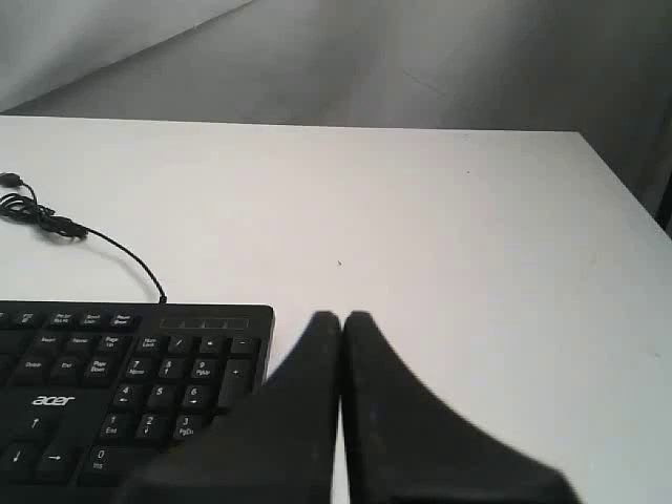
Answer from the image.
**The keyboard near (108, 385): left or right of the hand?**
left

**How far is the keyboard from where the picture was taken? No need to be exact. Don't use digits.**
thirty centimetres

